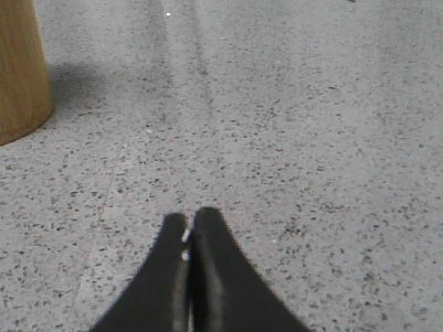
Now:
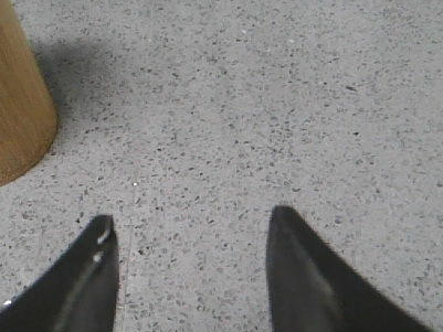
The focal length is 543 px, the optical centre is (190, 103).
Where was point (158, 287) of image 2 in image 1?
[134, 214]
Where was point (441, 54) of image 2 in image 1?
[417, 68]
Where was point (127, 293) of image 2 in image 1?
[101, 219]
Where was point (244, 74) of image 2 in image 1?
[233, 81]
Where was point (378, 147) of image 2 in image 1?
[359, 123]
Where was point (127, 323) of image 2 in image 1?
[98, 240]
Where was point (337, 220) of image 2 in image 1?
[319, 168]
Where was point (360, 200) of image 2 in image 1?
[342, 155]
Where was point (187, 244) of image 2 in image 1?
[167, 185]
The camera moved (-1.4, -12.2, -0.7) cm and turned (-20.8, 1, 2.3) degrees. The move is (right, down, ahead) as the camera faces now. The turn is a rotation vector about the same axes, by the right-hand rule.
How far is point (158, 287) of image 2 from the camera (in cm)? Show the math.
Match in image 1: (134, 214)
Lens distortion: small
With the camera's turn undone = (134, 214) rotated by (20.8, -1, -2.3) degrees = (125, 17)
Disparity in y = 17 − 287 = -270 px
Pixels from centre = 17 − 103 = -86 px
Depth = (focal length × move down − pixels from centre × move ahead) ÷ disparity = (543 × (-12.2) − (-86) × (-0.7)) ÷ (-270) = (-6624.6 − 60.2) ÷ (-270) = -6684.8 ÷ (-270) = 24.8 cm
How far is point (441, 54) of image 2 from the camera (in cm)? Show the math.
Match in image 1: (417, 68)
Lens distortion: small
With the camera's turn undone = (417, 68) rotated by (20.8, -1, -2.3) degrees = (422, -153)
Disparity in y = -153 − 54 = -207 px
Pixels from centre = -153 − 103 = -256 px
Depth = (focal length × move down − pixels from centre × move ahead) ÷ disparity = (543 × (-12.2) − (-256) × (-0.7)) ÷ (-207) = (-6624.6 − 179.2) ÷ (-207) = -6803.8 ÷ (-207) = 32.9 cm
